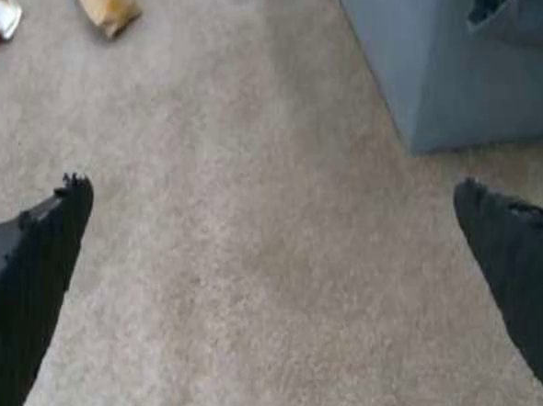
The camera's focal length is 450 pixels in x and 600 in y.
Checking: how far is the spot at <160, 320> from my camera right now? about 39.3 cm
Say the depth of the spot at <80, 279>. about 41.9 cm
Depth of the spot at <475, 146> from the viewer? about 50.1 cm
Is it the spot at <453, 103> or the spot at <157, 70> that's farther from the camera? the spot at <157, 70>
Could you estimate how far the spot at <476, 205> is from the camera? about 11.7 cm
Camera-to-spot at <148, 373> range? about 36.5 cm
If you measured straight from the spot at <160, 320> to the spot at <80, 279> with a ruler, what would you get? about 9.1 cm
